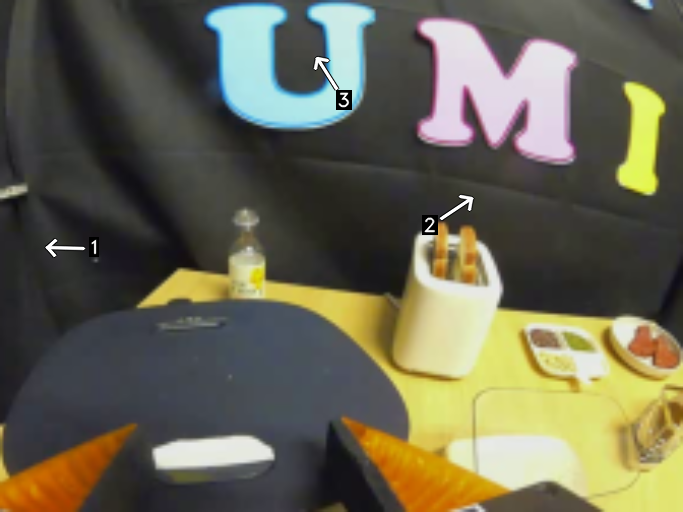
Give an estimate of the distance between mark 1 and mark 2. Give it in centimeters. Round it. Best guess: 94 cm.
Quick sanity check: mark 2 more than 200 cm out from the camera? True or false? false
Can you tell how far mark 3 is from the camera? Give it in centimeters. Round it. Somewhere near 65 cm.
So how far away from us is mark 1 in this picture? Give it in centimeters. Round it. Roughly 69 cm.
